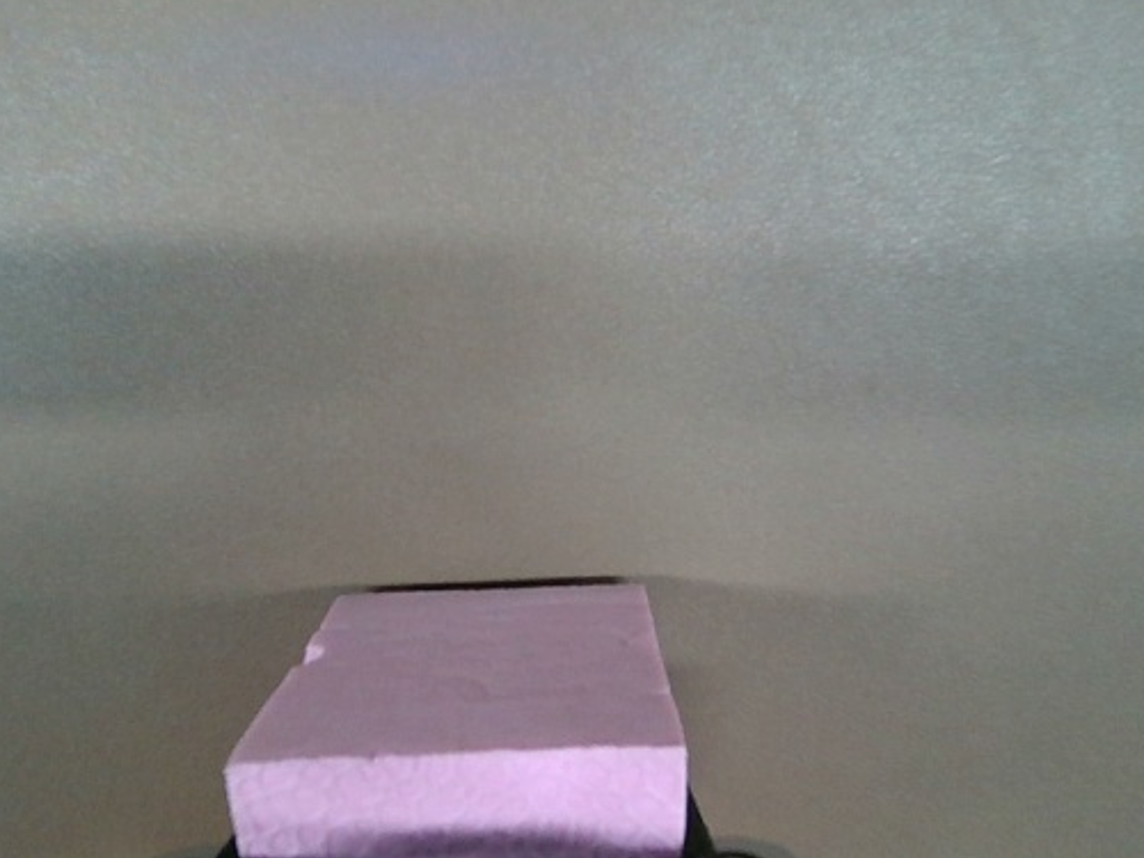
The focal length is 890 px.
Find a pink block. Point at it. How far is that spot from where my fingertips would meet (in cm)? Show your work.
Where the fingertips would meet: at (484, 783), depth ≈ 16.4 cm
Pink block: at (458, 783), depth ≈ 10.9 cm
Forward = object depth − fingertip depth = 10.9 − 16.4 = -5.5 cm
Right of the fingertips ≈ 0.0 cm
Down from the fingertips ≈ -2.0 cm
Straight-line distance = √(forward² + right² + down²) = √((-5.5)² + 0.0² + (-2.0)²) = 5.9 cm
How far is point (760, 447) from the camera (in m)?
0.168
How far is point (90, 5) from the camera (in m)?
0.148
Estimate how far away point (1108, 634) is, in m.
0.179
